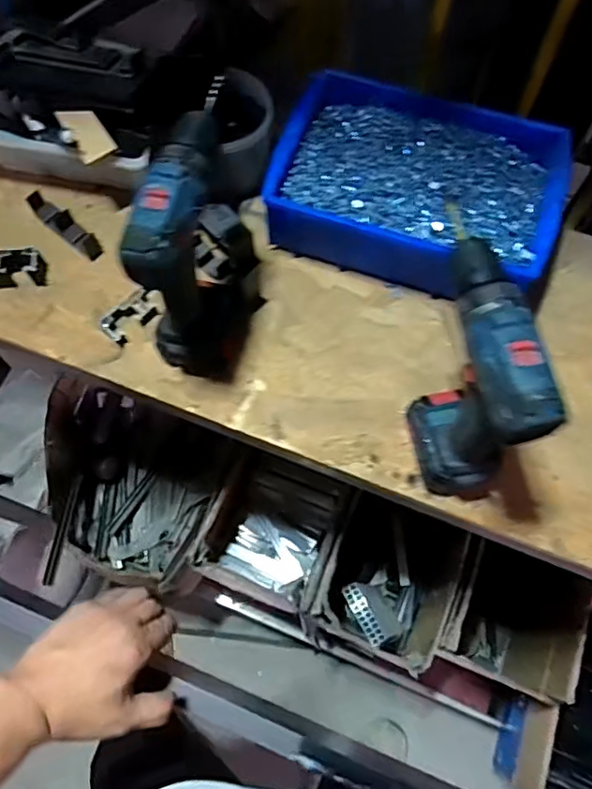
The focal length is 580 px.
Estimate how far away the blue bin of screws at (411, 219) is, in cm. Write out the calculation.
Endpoints: (272, 155), (561, 227)
Physical size ≈ 33.2 cm
Size in pixels = sqrt((561 - 272)^2 + (227 - 155)^2) = 298 px
Distance from the camera = focal length * physical size / size in pixels = 580 * 33.2 / 298 = 64.6 cm
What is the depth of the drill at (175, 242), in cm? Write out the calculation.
Endpoints: (184, 113), (207, 372)
Physical size ≈ 24.7 cm
Size in pixels = sqrt((207 - 184)^2 + (372 - 113)^2) = 260 px
Distance from the camera = focal length * physical size / size in pixels = 580 * 24.7 / 260 = 55.1 cm
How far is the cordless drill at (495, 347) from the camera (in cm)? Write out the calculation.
Endpoints: (448, 198), (530, 442)
Physical size ≈ 21.7 cm
Size in pixels = sqrt((530 - 448)^2 + (442 - 198)^2) = 257 px
Distance from the camera = focal length * physical size / size in pixels = 580 * 21.7 / 257 = 49.0 cm
